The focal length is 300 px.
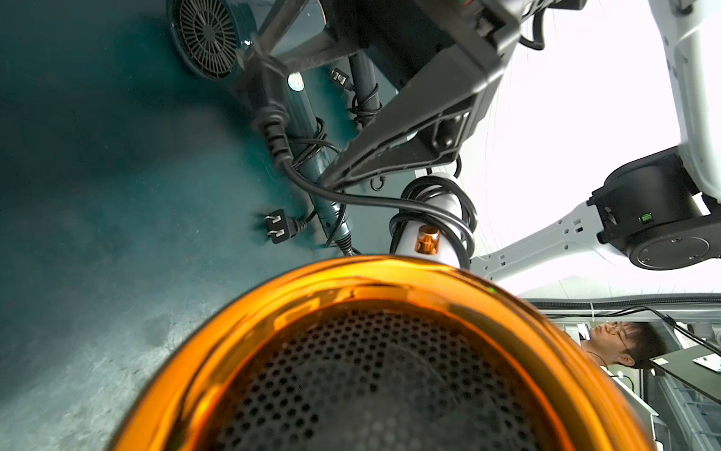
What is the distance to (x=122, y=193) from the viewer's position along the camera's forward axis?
0.185m

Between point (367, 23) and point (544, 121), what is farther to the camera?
point (544, 121)

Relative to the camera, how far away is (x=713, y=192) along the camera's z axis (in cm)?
23.3

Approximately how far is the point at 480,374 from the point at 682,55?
22.1cm

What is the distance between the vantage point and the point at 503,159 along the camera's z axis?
669mm

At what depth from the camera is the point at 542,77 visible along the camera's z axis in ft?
1.901

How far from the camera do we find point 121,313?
0.588 feet

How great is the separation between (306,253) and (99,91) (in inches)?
7.87

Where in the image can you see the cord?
(370, 199)

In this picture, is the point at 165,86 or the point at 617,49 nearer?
the point at 165,86

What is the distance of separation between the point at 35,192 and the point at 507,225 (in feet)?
2.565

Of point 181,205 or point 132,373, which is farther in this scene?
point 181,205

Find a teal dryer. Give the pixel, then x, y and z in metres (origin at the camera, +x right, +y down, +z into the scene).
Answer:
(214,27), at (-0.098, -0.125, 0.202)

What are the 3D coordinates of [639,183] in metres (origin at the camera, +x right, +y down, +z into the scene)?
(0.288, -0.041, 0.288)

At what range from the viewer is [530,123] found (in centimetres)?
61.9

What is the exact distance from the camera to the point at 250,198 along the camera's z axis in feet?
0.878

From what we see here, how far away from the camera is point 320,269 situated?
0.273 ft

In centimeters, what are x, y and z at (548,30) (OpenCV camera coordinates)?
(36.8, -35.6, 54.7)

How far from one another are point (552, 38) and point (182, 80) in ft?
2.129
